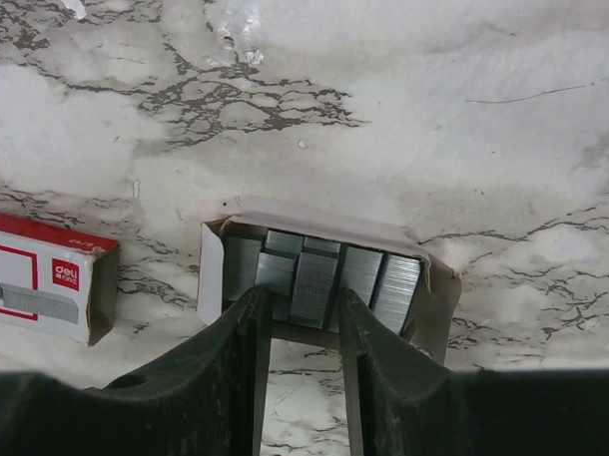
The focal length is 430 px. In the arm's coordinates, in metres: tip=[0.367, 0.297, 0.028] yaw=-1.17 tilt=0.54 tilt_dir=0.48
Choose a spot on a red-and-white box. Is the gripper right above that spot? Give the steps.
Red-and-white box: pixel (6, 268)
Going straight down, the gripper lands at: (303, 296)
Gap right in the picture: about -0.098 m
Gap up in the picture: about 0.013 m
Picture right, in the arm's axes = (cos(yaw), sin(yaw)) = (cos(-1.17), sin(-1.17)) = (0.390, -0.921)
Picture up, in the arm's axes = (-sin(yaw), cos(yaw)) = (0.921, 0.390)
Move = gap right * picture right + gap up * picture up = -0.098 * (0.390, -0.921) + 0.013 * (0.921, 0.390) = (-0.026, 0.095) m
Goal = tip + move = (0.367, 0.297) + (-0.026, 0.095) = (0.341, 0.392) m
Distance to move = sqrt((-0.026)^2 + 0.095^2) = 0.098 m
Lined up (within 0.02 m)? 0.098 >= 0.02, so no
